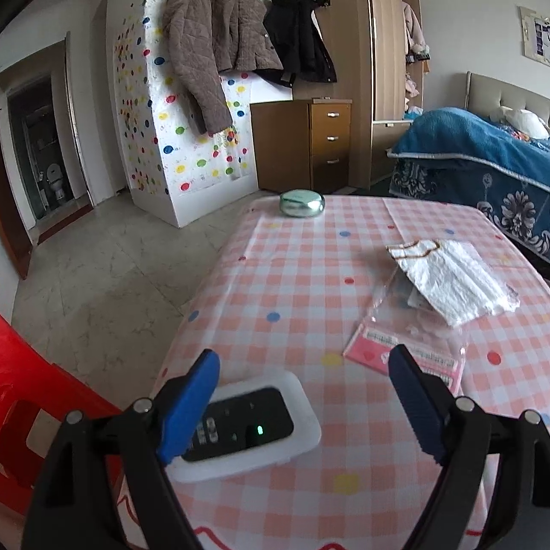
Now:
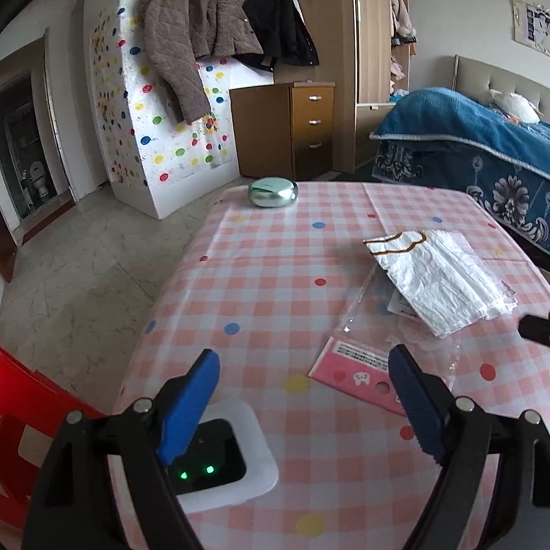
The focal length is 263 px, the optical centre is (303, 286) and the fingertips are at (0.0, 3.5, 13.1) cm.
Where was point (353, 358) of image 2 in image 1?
[380, 342]
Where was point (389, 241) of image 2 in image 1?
[408, 248]
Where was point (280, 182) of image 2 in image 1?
[309, 194]
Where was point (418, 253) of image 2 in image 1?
[433, 258]
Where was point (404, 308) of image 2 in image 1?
[421, 303]
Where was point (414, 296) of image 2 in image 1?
[430, 293]
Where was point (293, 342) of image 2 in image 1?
[328, 328]
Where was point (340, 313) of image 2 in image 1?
[367, 306]
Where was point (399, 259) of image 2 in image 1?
[416, 263]
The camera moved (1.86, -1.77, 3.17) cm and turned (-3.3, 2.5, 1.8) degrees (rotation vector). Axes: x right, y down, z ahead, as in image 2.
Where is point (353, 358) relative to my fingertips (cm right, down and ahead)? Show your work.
Same point in image 1: (380, 342)
Lens distortion: small
Corrected for the turn = (380, 342) rotated by (3.3, -2.5, -1.8) degrees = (368, 324)
Parallax in y = 324 - 358 = -34 px
Pixels from centre = 324 - 286 = 38 px
Depth = (focal length × move down - pixels from centre × move ahead) / parallax = (263 × (-1.77) - 38 × 3.17) / (-34) = (-465.51 - 120.46) / (-34) = -585.97 / (-34) = 17.2 cm
Right of the camera ≈ 3.4 cm
Down from the camera ≈ 4.9 cm
From the fingertips = (right, down, depth) - fingertips = (3.4, 4.9, 17.2) - (0.0, 3.5, 13.1) = (3.4, 1.4, 4.1) cm
Would closing now pinch that exact spot? no
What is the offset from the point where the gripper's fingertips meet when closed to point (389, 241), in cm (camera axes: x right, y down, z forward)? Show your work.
Same point in image 1: (408, 248)
Lens distortion: too large to triangulate
Estimated depth ≈ 23.8 cm
Right of the camera ≈ 8.2 cm
Down from the camera ≈ -4.2 cm
From the fingertips = (right, down, depth) - fingertips = (8.2, -4.2, 23.8) - (0.0, 3.5, 13.1) = (8.2, -7.7, 10.7) cm
Would closing now pinch that exact spot? no
